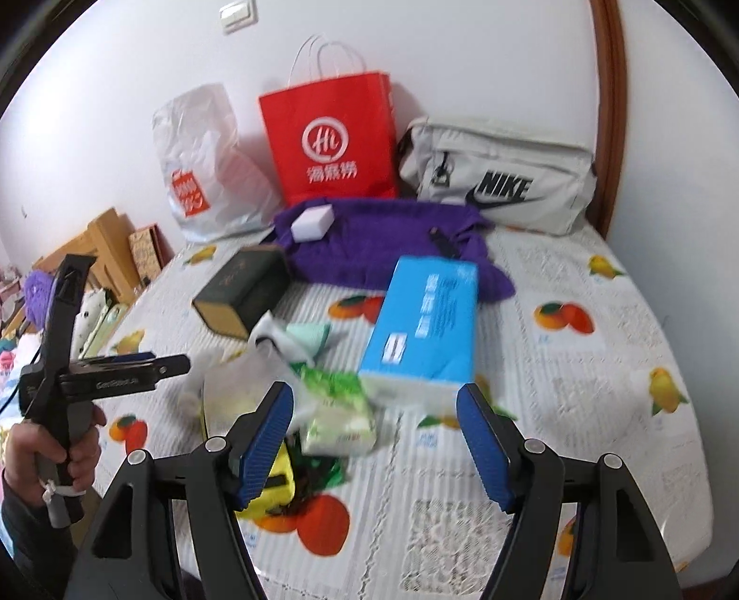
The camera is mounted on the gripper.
Looking through the camera, the point at [297, 359] is about twenty-eight centimetres away.
Looking through the camera, the point at [248, 201] is about fifty-two centimetres away.
Looking through the camera, the point at [186, 111] is about thirty-six centimetres away.
Looking through the camera, the point at [406, 474] is about twenty centimetres away.
